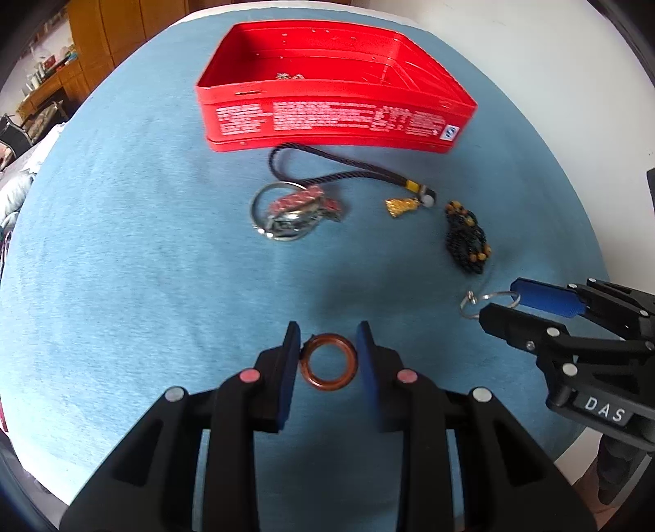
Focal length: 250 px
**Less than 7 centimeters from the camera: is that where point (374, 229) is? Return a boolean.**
false

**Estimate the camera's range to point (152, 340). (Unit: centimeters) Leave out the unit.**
12.6

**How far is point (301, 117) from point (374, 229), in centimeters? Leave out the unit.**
10.6

